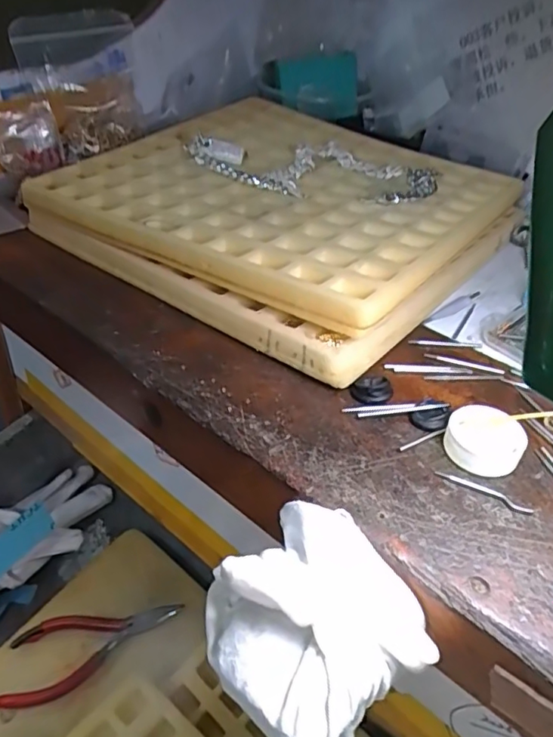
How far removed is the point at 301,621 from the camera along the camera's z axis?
190 mm

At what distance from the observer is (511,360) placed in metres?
0.307

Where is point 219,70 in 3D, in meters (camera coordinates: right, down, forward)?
(-0.052, -0.270, 0.515)

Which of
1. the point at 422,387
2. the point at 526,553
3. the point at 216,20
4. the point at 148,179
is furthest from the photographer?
the point at 216,20

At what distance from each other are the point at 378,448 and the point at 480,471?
43mm

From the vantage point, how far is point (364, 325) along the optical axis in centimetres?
26.5

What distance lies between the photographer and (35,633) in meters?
0.422

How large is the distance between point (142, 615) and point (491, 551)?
0.302 m

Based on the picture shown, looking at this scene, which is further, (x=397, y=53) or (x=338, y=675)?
(x=397, y=53)

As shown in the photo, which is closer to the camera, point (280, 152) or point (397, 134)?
point (280, 152)

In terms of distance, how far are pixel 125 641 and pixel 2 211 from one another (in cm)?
31.8

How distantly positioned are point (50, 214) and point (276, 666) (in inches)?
11.60

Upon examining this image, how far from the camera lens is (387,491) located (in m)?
0.231

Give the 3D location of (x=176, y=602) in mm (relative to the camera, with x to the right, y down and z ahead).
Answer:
(-76, 177, 430)

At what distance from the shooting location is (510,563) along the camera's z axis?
208mm

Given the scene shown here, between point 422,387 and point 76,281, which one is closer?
point 422,387

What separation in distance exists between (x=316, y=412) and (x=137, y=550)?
0.268 m

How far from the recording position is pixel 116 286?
343 mm

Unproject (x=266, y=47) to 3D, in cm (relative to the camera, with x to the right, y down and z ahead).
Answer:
(-0.9, -29.7, 52.7)

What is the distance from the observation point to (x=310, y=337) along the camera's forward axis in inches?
11.10

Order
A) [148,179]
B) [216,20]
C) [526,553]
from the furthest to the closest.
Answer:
[216,20], [148,179], [526,553]

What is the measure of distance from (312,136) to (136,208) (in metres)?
0.206

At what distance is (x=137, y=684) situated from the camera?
369mm
